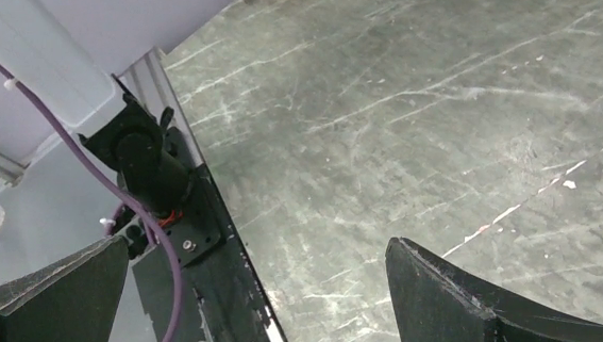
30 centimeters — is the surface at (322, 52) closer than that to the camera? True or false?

false

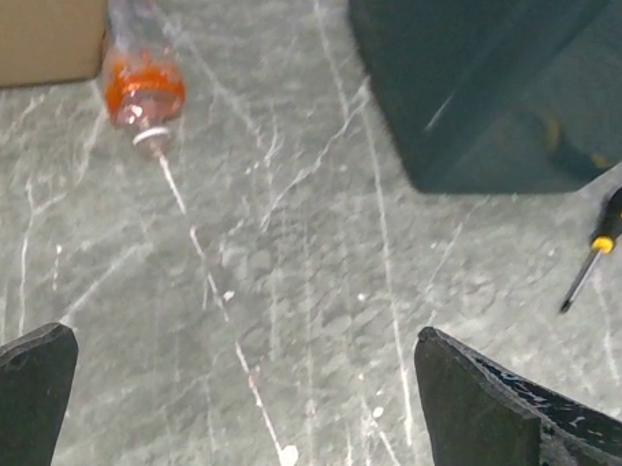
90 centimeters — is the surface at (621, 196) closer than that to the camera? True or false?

true

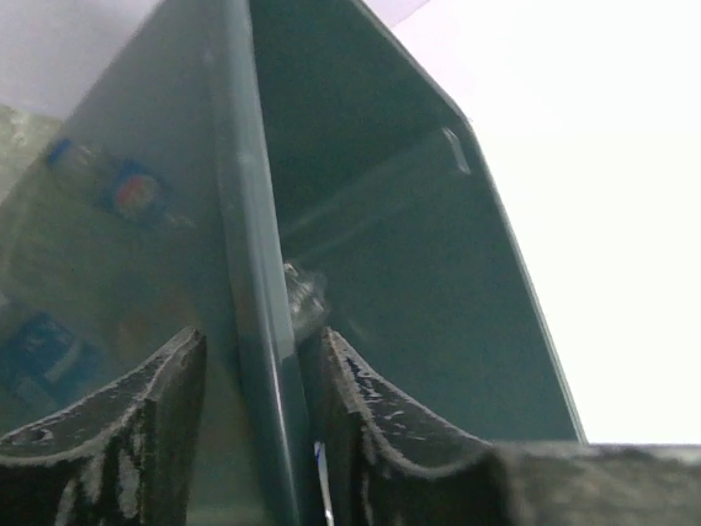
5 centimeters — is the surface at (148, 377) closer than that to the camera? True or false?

false

